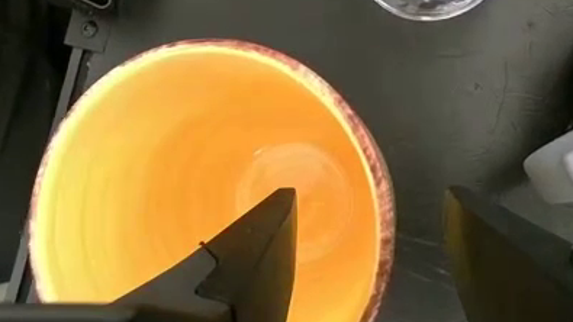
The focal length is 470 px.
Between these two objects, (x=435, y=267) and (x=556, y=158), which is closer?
(x=556, y=158)

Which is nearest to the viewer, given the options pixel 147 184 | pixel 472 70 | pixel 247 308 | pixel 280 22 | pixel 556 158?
pixel 247 308

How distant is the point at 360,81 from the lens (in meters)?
0.203

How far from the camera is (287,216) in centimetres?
9.0

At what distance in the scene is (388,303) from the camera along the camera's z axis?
197mm

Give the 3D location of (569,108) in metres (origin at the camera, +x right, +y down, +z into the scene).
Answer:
(0.116, -0.021, 0.180)

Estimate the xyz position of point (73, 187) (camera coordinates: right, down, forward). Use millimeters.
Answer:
(-53, 6, 122)

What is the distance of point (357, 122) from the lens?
0.323 feet

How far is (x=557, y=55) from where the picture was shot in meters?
0.182

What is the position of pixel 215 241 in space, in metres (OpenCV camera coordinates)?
(-0.011, 0.013, 0.077)

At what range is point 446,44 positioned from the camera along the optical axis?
0.636 ft

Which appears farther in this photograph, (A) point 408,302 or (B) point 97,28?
(B) point 97,28

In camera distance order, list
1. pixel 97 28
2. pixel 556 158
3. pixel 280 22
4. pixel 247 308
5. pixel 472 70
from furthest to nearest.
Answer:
pixel 97 28 > pixel 280 22 > pixel 472 70 > pixel 556 158 > pixel 247 308

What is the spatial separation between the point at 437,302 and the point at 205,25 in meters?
0.163

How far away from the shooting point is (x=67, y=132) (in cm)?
11.6

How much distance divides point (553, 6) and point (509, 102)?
0.045 metres

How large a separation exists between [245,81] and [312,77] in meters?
0.033

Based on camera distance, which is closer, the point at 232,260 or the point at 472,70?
the point at 232,260

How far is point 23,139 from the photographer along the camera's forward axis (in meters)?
0.546

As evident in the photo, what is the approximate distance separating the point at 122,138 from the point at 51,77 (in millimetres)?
531

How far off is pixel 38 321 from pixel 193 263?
0.112ft

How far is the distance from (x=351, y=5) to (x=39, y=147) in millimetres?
467

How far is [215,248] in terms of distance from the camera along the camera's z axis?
7.4 centimetres
